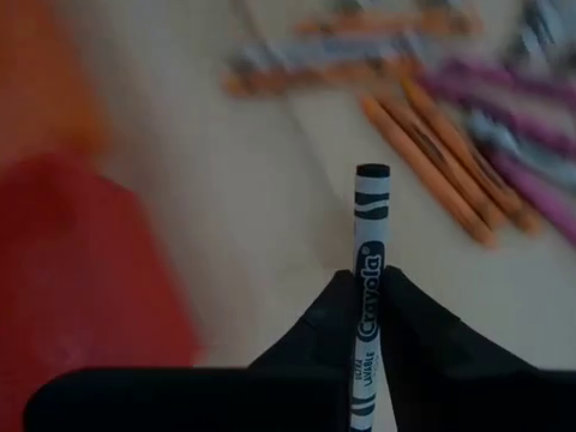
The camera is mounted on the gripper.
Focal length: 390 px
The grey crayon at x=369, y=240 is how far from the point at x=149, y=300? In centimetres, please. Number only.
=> 10.2
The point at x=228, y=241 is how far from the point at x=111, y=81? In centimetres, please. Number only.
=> 10.0
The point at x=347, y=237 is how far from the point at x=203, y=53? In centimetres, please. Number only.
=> 11.3
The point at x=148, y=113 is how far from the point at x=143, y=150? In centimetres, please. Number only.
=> 1.8
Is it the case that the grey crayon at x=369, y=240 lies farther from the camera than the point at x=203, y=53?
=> no
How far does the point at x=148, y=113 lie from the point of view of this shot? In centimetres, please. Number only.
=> 20.1
